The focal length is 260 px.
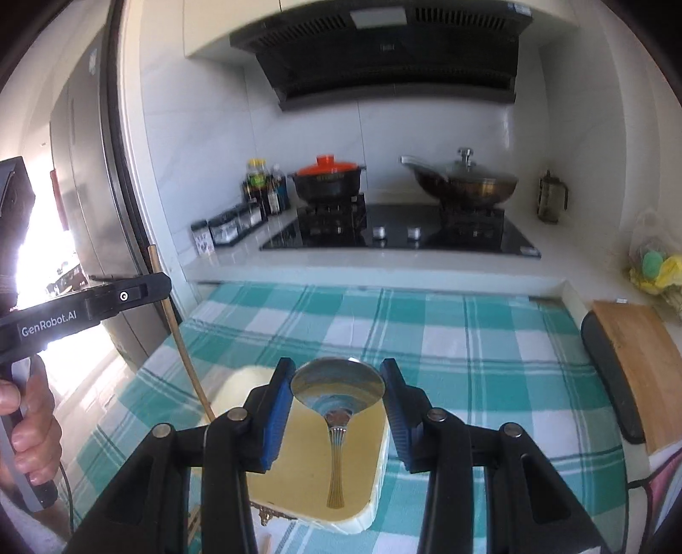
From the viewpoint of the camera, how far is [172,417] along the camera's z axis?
0.33m

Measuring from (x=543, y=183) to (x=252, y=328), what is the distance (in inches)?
41.52

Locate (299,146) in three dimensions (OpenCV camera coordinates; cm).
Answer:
(-15.5, -62.5, 97.0)

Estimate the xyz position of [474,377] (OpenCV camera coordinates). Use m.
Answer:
(0.206, 0.123, 0.339)

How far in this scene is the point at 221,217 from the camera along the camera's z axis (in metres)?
0.76

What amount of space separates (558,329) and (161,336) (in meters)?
1.28

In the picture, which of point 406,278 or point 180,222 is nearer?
point 406,278

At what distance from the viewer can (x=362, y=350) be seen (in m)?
0.43

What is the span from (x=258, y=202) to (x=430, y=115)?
744mm

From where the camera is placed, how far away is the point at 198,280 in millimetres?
723

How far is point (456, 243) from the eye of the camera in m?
0.58

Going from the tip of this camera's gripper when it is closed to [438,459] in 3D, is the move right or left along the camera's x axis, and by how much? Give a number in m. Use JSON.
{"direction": "right", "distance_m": 0.027}

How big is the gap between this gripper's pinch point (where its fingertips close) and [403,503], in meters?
0.22

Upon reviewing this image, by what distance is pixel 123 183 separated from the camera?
1.650 ft

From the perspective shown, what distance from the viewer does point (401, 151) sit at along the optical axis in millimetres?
882

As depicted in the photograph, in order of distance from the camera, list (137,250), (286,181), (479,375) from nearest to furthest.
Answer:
(479,375) → (137,250) → (286,181)

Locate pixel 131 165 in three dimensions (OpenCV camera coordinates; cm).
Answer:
(-55.5, -34.9, 48.0)

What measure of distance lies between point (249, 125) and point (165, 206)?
0.60 m

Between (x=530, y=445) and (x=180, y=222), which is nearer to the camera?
(x=530, y=445)

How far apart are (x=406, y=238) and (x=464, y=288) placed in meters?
0.21

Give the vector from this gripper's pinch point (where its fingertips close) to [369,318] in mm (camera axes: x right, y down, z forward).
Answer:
(61, 8, 361)

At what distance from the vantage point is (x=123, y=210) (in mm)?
556

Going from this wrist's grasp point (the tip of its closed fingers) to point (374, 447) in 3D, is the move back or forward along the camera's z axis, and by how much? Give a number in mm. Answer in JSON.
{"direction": "forward", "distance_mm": 46}

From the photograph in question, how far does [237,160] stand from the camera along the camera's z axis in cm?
91.3

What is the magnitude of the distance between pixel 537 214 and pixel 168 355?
1.25 metres

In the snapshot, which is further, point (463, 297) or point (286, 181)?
point (286, 181)

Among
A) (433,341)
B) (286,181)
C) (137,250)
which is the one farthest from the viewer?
(286,181)
